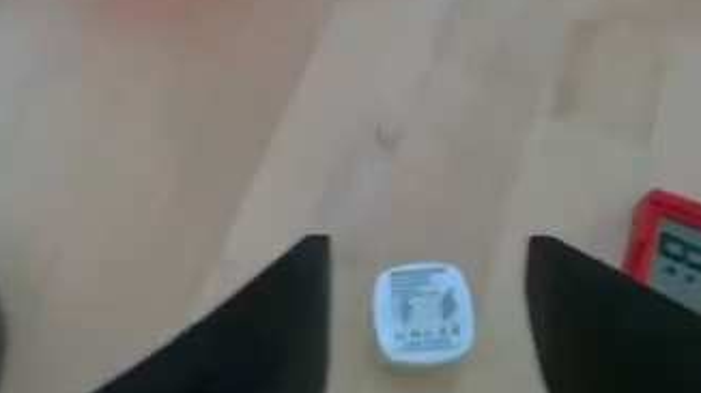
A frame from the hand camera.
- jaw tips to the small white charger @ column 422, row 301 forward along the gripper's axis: 9 centimeters
